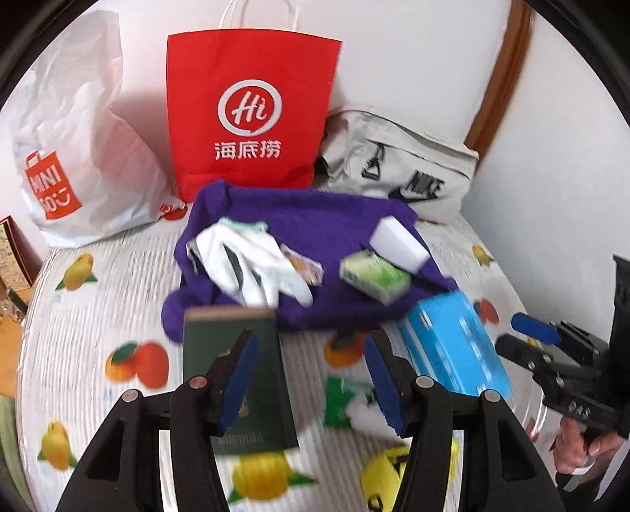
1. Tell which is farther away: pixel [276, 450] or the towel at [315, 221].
the towel at [315, 221]
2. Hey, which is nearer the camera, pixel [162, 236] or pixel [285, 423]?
pixel [285, 423]
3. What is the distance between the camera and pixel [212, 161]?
30.7 cm
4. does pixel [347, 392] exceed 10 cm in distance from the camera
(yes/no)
yes
